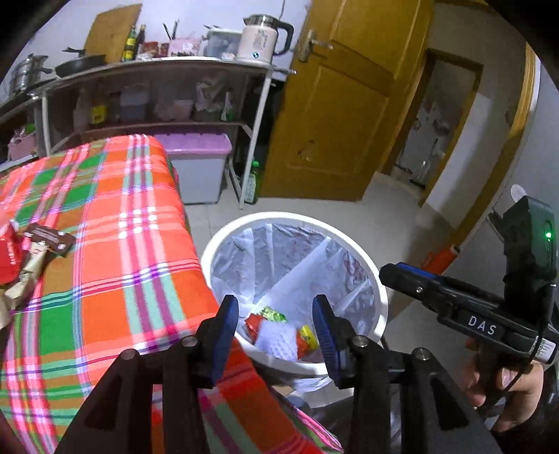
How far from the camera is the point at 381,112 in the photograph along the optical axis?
3.365 feet

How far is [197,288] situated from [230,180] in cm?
125.1

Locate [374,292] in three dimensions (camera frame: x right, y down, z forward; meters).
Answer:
(0.136, 0.068, 0.275)

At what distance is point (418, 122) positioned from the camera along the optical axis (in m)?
2.05

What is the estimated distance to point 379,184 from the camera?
2068 millimetres

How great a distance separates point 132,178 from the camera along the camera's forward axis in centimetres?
23.9

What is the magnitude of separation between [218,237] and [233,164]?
3.783 ft

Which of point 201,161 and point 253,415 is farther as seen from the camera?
point 201,161

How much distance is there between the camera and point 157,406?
0.09 meters

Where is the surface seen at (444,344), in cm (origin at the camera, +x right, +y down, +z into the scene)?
(77.4, 46.4, 68.1)

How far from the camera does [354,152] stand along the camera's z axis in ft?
3.96

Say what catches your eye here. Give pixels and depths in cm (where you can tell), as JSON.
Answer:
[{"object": "metal shelf rack", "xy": [157, 69]}, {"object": "purple-lidded storage box", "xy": [199, 167], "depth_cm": 88.8}, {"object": "plaid cloth", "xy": [105, 244], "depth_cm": 15.6}, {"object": "yellow door", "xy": [342, 104], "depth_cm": 94.2}, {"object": "white trash bin", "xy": [375, 279]}]

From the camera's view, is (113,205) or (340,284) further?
(340,284)

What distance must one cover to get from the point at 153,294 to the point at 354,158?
4.510 ft

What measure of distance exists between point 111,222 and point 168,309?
12.4 cm

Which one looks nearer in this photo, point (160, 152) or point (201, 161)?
point (160, 152)

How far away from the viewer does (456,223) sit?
5.867 ft

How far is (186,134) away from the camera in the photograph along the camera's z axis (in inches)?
35.87
